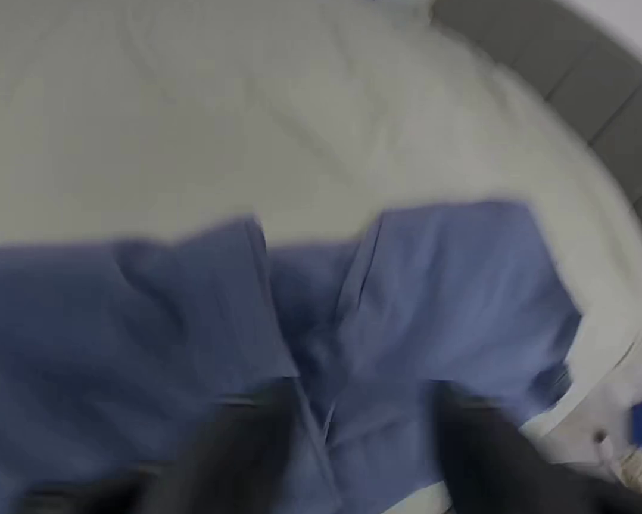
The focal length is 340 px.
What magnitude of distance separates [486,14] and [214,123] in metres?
0.928

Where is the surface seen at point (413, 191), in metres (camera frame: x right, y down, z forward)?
(0.085, -0.061, 0.303)

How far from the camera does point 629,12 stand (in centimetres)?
95.0

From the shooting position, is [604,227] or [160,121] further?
[604,227]

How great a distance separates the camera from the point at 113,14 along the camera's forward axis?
0.297 m

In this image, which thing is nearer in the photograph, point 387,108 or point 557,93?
point 387,108

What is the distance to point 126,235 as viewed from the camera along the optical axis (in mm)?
181

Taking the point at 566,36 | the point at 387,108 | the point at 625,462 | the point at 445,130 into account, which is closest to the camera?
the point at 387,108

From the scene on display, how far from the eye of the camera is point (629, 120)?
43.9 cm

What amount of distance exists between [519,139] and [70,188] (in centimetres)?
63.3

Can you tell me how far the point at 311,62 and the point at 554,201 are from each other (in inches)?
16.50

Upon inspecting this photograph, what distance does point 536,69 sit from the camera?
0.617m

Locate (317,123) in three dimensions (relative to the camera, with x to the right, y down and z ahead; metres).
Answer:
(-0.005, -0.127, 0.306)

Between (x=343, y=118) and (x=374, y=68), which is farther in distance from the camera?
(x=374, y=68)

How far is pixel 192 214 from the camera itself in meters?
0.206

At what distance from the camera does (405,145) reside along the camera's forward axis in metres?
0.342

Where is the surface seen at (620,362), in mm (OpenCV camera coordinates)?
(389, 152, 317)

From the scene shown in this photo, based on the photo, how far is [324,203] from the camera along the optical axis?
10.05 inches

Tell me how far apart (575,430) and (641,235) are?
79.6 centimetres

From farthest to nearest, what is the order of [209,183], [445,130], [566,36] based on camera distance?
[566,36], [445,130], [209,183]

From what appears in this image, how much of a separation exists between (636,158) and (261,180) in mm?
687

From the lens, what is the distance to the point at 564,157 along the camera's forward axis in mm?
533

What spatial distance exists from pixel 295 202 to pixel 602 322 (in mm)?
400
